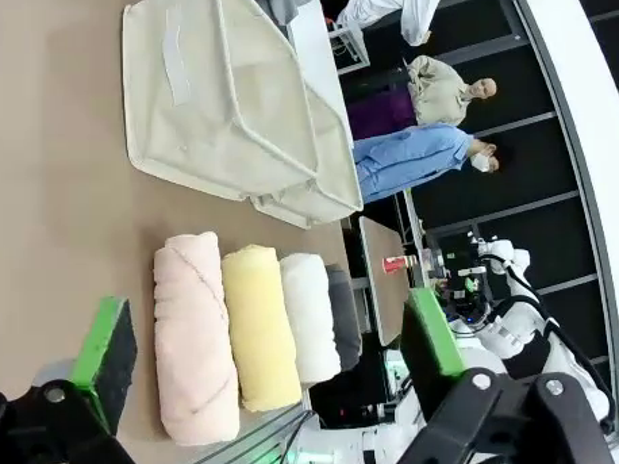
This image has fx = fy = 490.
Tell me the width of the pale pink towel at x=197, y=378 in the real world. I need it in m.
0.071 meters

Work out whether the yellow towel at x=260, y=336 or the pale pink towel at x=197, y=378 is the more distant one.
The yellow towel

